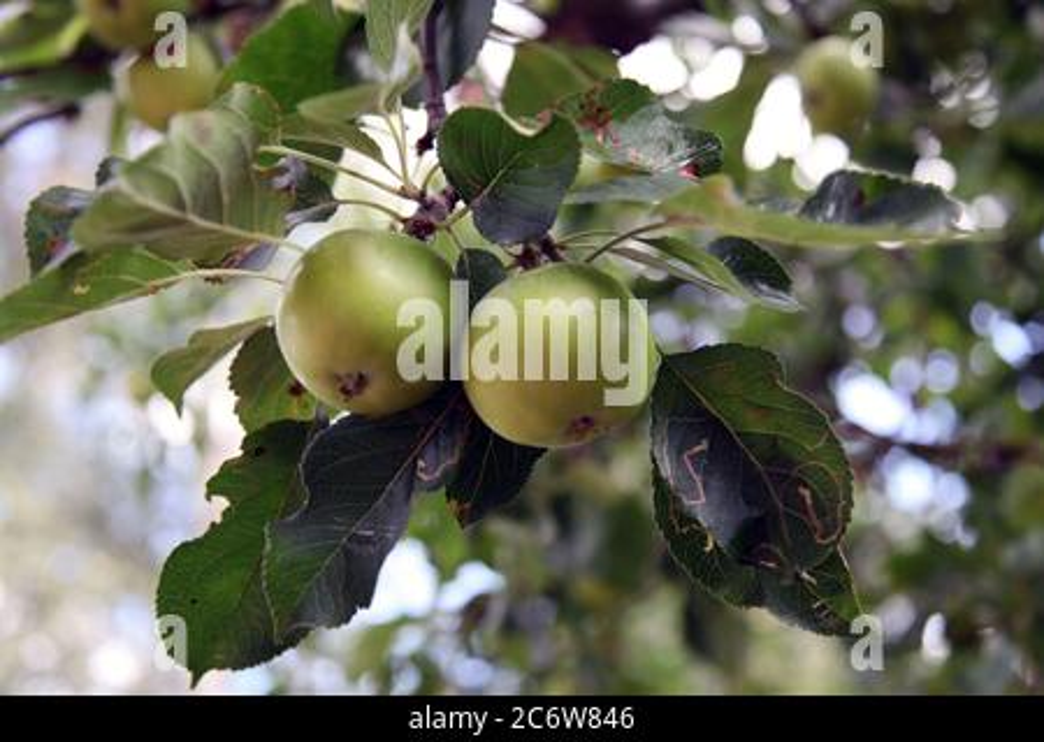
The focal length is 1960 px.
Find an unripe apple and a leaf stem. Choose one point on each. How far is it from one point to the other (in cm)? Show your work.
Unripe apple: at (571, 393), depth ~ 52.0 cm
Leaf stem: at (335, 168), depth ~ 55.5 cm
Gap in the image plane ~ 9.1 cm
Depth gap = 55.5 - 52.0 = 3.5 cm
Straight-line distance = sqrt(gap in the image plane**2 + depth gap**2) = sqrt(9.1**2 + 3.5**2) = 9.7 cm
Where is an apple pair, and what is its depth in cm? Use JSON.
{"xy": [370, 337], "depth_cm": 51.7}
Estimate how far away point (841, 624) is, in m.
0.571
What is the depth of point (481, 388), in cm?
52.5
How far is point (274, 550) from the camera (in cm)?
55.1
